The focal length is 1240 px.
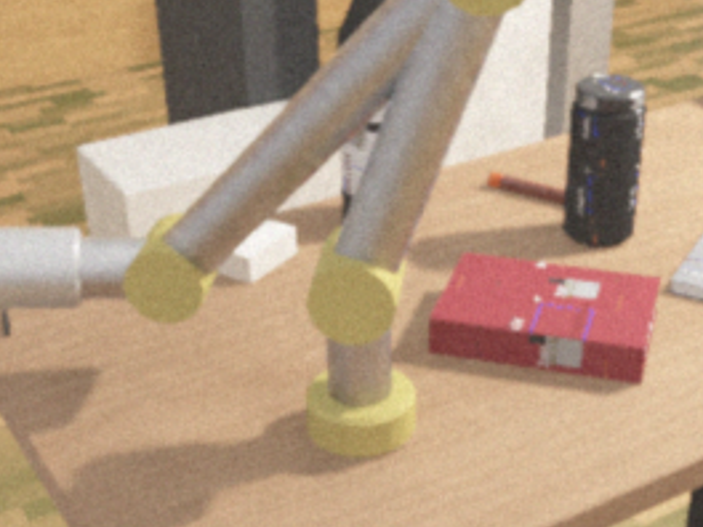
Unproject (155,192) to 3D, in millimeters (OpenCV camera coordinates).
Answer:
(-328, -118, 2092)

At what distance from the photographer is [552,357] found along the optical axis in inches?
38.49

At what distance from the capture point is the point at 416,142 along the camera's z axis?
78.2 centimetres

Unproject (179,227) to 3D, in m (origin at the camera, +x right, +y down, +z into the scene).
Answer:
(-0.126, -0.026, 0.913)

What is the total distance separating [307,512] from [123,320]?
0.310 meters

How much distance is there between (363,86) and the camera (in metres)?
0.793

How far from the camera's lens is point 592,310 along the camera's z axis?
3.285 ft

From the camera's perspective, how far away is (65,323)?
1.069 meters

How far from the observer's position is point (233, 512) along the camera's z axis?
84.0cm

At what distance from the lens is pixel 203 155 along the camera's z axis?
2191 mm

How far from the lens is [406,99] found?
0.776 metres

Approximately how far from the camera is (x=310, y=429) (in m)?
0.904

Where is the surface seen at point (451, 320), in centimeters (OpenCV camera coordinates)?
(8.0, 4.6, 99.2)
